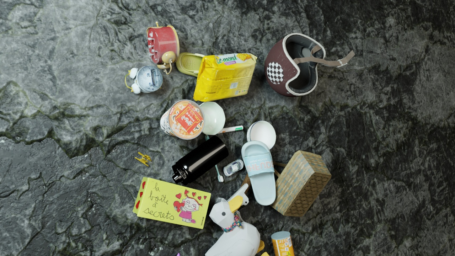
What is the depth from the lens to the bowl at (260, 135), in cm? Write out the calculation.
Edges: (247, 129), (276, 139)
Actual span parallel to the image plane ≈ 11.4 cm
Apparent span = sqrt((276 - 247)^2 + (139 - 129)^2) = 31 px
Focal length ≈ 330 px
Distance from the camera = focal length * actual span / apparent span = 330 * 11.4 / 31 = 121.4 cm
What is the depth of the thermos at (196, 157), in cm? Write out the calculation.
Edges: (173, 180), (223, 143)
Actual span parallel to the image plane ≈ 20.7 cm
Apparent span = sqrt((223 - 173)^2 + (180 - 143)^2) = 62 px
Distance from the camera = focal length * actual span / apparent span = 330 * 20.7 / 62 = 110.2 cm
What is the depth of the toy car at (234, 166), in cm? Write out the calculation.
Edges: (223, 173), (243, 162)
Actual span parallel to the image plane ≈ 8.1 cm
Apparent span = sqrt((243 - 223)^2 + (173 - 162)^2) = 23 px
Distance from the camera = focal length * actual span / apparent span = 330 * 8.1 / 23 = 116.2 cm
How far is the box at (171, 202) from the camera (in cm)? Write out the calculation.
Edges: (136, 195), (207, 213)
Actual span parallel to the image plane ≈ 23.0 cm
Apparent span = sqrt((207 - 136)^2 + (213 - 195)^2) = 73 px
Distance from the camera = focal length * actual span / apparent span = 330 * 23.0 / 73 = 104.0 cm
